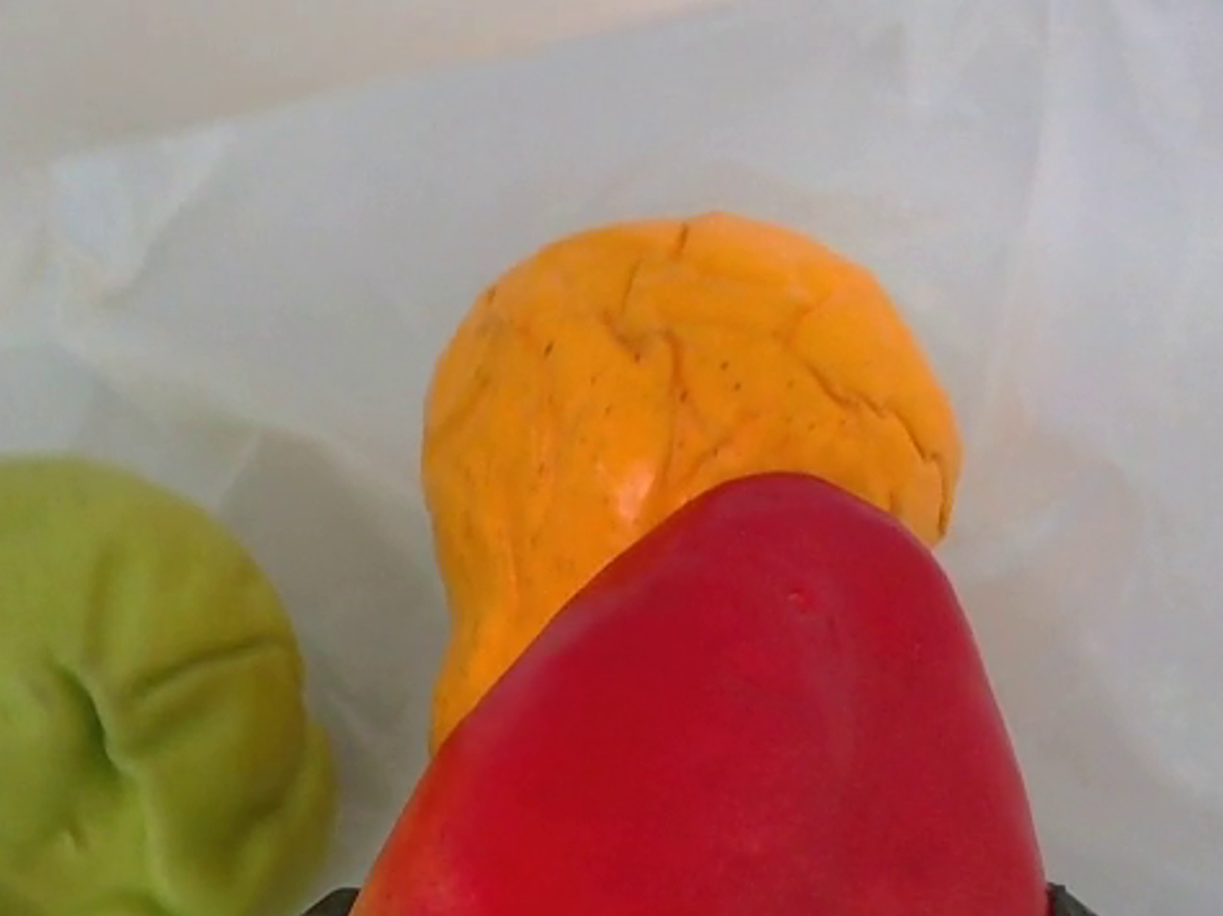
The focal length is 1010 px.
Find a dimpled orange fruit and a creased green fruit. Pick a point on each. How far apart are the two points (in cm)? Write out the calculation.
Dimpled orange fruit: at (690, 406), depth ~ 11.2 cm
Creased green fruit: at (58, 752), depth ~ 9.9 cm
Offset in the image plane ~ 7.2 cm
Depth offset = 11.2 - 9.9 = 1.3 cm
Distance = sqrt(offset in the image plane**2 + depth offset**2) = sqrt(7.2**2 + 1.3**2) = 7.3 cm
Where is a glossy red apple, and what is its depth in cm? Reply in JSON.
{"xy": [690, 883], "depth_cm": 7.3}
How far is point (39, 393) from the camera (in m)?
0.19
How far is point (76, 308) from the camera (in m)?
0.20
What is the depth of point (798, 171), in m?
0.21
